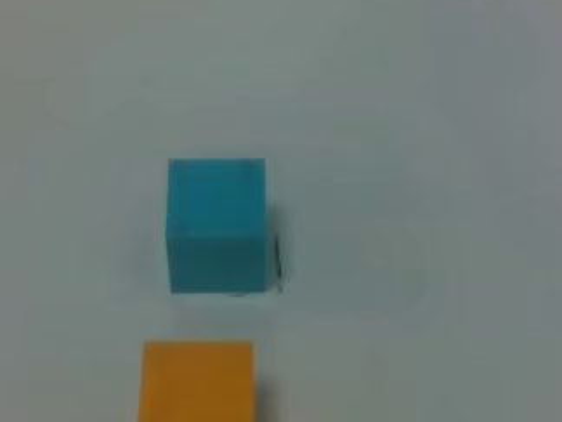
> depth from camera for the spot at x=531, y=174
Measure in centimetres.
That's 49.2 centimetres.
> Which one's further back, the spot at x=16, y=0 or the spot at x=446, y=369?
The spot at x=16, y=0 is further.
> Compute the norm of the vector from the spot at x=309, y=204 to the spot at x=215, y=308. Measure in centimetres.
About 7.0 centimetres, straight-line.
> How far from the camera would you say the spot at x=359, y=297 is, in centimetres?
The depth is 44.4 centimetres.
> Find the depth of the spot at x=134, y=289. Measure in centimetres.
I'd estimate 44.2 centimetres.
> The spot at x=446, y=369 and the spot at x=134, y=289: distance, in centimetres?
approx 13.3 centimetres
